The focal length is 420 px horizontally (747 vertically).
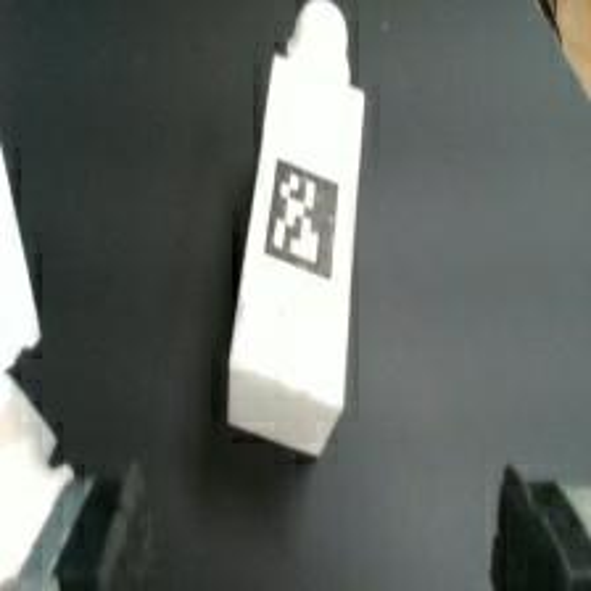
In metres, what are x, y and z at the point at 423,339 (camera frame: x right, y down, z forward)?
(0.044, 0.010, 0.150)

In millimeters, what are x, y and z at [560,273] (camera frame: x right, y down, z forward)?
(104, -4, 167)

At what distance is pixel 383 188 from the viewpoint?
16.4 cm

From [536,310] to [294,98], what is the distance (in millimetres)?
105

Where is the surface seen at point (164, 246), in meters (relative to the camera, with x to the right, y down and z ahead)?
(-0.046, -0.009, 0.143)

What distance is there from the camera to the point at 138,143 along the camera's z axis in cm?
15.2

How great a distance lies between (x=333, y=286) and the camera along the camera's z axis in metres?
0.115

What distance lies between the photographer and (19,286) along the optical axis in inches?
5.16

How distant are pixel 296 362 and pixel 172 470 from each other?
45 mm

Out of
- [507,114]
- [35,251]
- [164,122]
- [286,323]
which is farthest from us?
[507,114]

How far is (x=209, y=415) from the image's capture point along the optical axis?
0.429 feet

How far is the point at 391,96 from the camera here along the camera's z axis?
17.7 cm

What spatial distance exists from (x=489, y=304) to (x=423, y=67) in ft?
0.217

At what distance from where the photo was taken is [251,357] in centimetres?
10.6

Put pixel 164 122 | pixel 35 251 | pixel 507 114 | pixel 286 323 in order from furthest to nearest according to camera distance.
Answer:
pixel 507 114 → pixel 164 122 → pixel 35 251 → pixel 286 323

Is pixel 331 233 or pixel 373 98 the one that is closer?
pixel 331 233

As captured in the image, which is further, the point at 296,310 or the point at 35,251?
the point at 35,251

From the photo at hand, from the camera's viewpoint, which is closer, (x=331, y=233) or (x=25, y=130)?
(x=331, y=233)

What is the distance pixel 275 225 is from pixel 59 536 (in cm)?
6.7

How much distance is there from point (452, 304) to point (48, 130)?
0.149 metres

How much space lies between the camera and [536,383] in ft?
0.500

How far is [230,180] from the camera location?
0.505 feet

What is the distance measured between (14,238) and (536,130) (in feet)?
0.675
